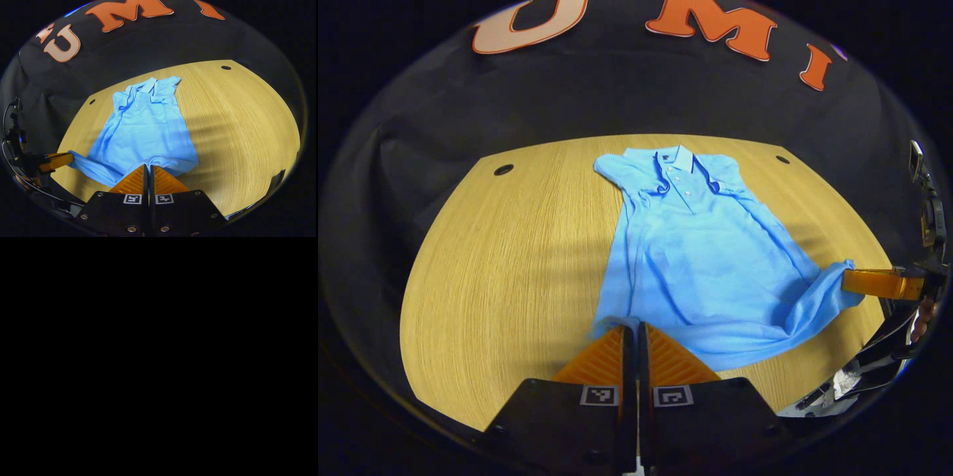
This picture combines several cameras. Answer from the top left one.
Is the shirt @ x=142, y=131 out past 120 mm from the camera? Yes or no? yes
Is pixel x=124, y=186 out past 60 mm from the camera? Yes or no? yes
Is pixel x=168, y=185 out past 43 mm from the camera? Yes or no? yes
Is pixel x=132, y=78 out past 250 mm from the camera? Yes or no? yes
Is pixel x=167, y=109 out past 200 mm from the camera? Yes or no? yes
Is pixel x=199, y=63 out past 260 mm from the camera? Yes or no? yes
